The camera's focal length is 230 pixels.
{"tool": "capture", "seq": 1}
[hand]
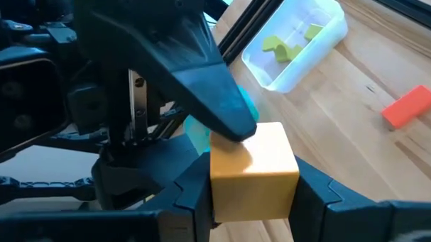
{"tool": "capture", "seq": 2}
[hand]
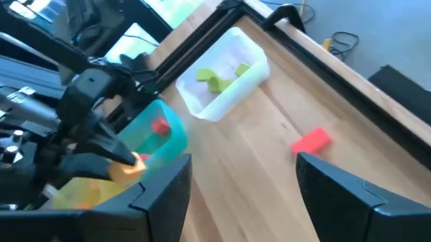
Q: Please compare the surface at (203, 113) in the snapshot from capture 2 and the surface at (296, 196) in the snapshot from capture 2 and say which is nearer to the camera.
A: surface at (296, 196) in the snapshot from capture 2
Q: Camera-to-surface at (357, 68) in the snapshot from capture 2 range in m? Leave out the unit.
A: 1.234
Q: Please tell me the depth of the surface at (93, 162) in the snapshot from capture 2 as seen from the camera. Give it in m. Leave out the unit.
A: 0.303
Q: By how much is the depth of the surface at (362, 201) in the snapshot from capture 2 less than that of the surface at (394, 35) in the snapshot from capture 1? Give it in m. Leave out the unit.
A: 0.292
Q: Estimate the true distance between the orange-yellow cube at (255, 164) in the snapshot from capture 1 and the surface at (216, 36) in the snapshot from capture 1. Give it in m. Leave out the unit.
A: 0.700
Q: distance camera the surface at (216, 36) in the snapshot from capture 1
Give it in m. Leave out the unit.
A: 0.724
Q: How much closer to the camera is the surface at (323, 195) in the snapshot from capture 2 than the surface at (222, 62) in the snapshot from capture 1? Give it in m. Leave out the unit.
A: 0.022
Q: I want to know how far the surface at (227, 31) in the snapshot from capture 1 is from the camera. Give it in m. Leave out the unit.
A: 0.686
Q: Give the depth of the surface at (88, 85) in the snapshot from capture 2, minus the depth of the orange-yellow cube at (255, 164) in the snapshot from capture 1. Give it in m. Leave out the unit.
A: 0.155
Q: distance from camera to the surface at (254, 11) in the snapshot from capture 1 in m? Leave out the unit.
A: 0.596
